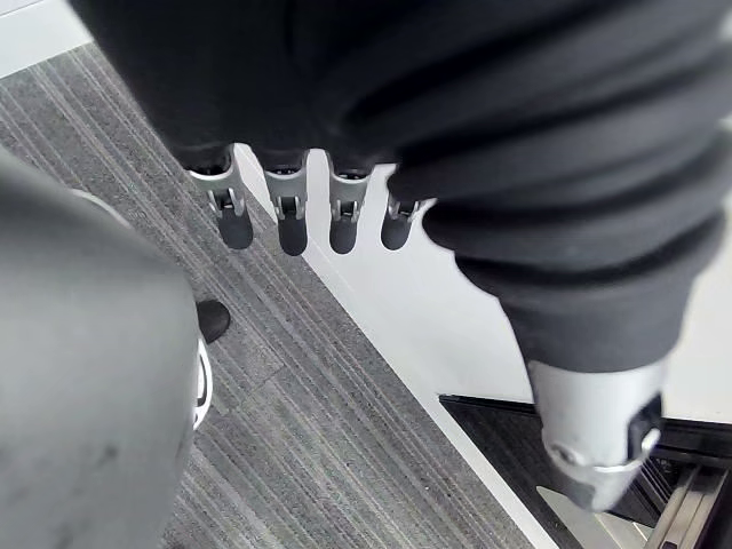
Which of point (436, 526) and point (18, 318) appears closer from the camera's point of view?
point (18, 318)

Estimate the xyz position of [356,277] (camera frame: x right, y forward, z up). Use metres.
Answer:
(-0.039, 0.700, 0.018)

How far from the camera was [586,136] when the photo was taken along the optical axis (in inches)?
1.96

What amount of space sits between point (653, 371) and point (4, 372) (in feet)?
0.564

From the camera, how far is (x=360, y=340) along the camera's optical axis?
708mm

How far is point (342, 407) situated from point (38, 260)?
0.613m

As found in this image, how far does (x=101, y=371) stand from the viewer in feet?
0.385

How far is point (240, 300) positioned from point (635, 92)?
0.699 m

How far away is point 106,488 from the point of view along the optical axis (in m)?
0.121

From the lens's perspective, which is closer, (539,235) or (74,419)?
(539,235)

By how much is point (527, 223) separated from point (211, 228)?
28.70 inches

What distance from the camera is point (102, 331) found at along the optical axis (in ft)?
0.393

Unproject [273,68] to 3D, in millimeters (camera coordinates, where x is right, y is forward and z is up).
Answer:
(-17, 57, 36)

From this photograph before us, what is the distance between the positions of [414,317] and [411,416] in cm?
21.5

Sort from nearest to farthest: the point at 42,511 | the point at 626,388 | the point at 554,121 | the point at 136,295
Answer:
1. the point at 554,121
2. the point at 626,388
3. the point at 42,511
4. the point at 136,295

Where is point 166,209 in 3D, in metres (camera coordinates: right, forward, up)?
(-0.406, 0.674, 0.148)

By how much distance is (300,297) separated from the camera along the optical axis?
700 millimetres

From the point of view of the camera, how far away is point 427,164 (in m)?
0.063

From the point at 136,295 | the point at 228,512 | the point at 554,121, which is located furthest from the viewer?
the point at 228,512

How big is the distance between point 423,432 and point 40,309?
68.1 centimetres

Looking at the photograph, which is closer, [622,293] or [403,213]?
[622,293]

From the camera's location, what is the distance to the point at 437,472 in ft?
2.238

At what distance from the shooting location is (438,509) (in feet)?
2.196
